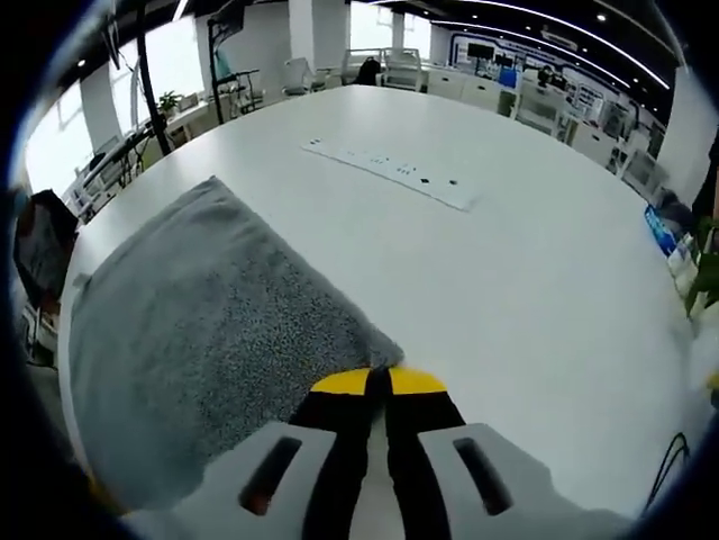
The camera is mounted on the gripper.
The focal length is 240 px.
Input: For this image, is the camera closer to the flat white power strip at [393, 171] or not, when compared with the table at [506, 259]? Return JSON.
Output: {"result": false}
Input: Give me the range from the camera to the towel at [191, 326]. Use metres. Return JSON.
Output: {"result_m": 0.131}
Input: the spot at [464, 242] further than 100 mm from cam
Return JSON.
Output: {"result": true}
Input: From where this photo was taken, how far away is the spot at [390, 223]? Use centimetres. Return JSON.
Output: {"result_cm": 21.1}
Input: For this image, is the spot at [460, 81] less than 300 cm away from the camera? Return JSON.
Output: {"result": true}
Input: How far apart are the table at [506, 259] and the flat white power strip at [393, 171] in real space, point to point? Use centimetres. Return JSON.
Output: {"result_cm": 16.6}
